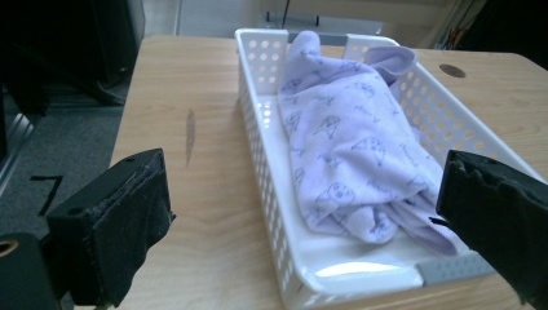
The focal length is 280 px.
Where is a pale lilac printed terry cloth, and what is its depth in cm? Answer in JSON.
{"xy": [367, 173], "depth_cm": 23.7}
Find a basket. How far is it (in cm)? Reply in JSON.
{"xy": [317, 282], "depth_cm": 13.6}
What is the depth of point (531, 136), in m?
0.411
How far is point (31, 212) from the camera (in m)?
0.886
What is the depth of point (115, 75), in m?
1.315
